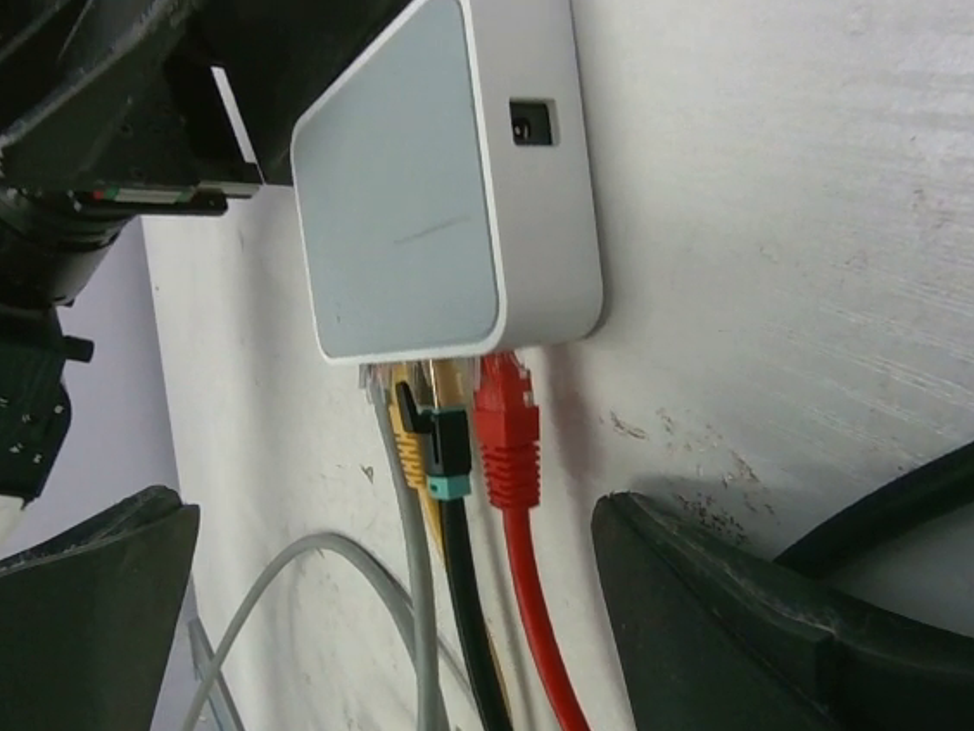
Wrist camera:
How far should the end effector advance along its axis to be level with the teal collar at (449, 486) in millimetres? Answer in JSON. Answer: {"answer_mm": 17}
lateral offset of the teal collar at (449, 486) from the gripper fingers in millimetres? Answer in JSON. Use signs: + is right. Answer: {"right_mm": 13}
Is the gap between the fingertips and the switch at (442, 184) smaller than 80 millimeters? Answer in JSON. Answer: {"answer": true}
